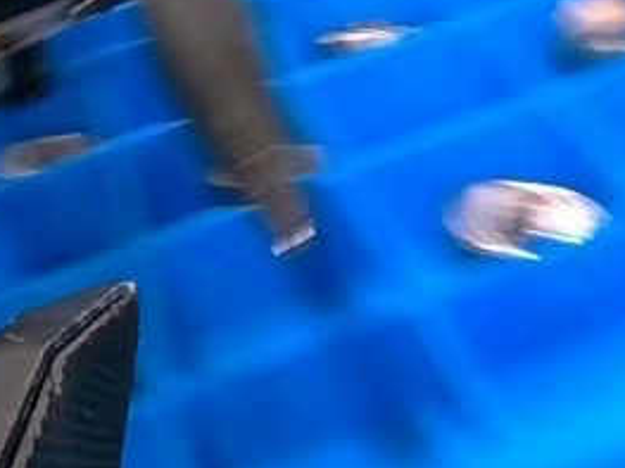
- Say the depth of the point at column 257, row 203. In meters, please.
- Depth: 0.127 meters.
- Tell me how far into the scene the point at column 245, row 55 sits, measured from the camera. In meters, please.
- It's about 0.137 meters away.
- How far is the point at column 165, row 65 from where the picture was taken, in meters?
- It's about 0.144 meters away.
- If you measured from the camera, would the point at column 215, row 27 or the point at column 22, row 281 be closer?
- The nearer one is the point at column 215, row 27.
- Does the point at column 5, row 15 fall at a range of less than 0.06 meters from the camera?
- no
- Find the depth of the point at column 264, row 388. In meters, please.
- Maybe 0.179 meters.
- For the log: distance between the point at column 264, row 388 and the point at column 215, row 27, in meters?
- Around 0.072 meters, point to point.
- How far is the point at column 165, row 65 from the point at column 257, row 203, in meters?
- ~0.032 meters
